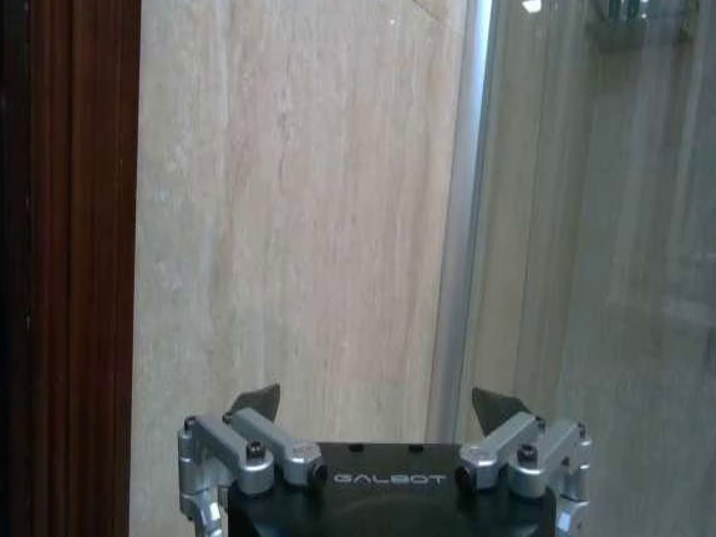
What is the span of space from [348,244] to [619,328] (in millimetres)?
385

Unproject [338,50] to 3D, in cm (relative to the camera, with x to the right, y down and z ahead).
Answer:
(-2.4, -19.4, 48.2)

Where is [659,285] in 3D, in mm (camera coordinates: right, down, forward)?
(396, 17, 536)

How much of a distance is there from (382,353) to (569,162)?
34.9cm

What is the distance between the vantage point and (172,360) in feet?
1.271

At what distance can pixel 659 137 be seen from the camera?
536mm

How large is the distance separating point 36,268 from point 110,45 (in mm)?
137

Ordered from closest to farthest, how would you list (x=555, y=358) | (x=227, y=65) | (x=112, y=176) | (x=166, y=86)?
(x=112, y=176) < (x=166, y=86) < (x=227, y=65) < (x=555, y=358)

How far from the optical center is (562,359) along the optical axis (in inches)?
23.85

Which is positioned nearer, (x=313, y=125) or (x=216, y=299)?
(x=216, y=299)

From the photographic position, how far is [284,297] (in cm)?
47.2

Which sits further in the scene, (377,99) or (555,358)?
(555,358)

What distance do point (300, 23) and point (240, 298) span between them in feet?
0.761

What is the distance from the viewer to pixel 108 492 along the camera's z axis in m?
0.344

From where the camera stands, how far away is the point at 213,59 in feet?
1.238

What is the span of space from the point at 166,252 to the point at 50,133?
109mm

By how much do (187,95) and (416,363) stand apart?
47.0cm

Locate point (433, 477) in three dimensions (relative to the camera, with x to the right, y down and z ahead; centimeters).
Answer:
(2.4, 5.0, 13.0)

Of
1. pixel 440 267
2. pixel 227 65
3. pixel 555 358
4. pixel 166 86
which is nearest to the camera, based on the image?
pixel 166 86

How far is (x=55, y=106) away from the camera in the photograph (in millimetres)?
294

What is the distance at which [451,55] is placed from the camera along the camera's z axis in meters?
0.651

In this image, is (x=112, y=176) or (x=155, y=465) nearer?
(x=112, y=176)

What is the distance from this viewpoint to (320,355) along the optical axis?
0.525 m
